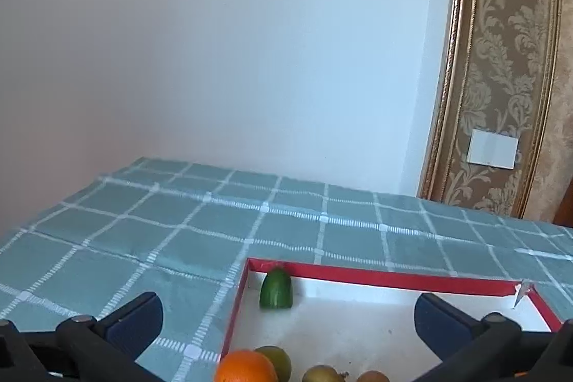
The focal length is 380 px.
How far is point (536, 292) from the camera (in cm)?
35.7
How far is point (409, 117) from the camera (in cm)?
94.7
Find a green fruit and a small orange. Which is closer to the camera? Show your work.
Green fruit: at (274, 295), depth ≈ 33.8 cm
Small orange: at (246, 374), depth ≈ 19.7 cm
Comparison: 19.7 < 33.8
Closer to the camera: small orange
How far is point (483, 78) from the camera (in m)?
0.849
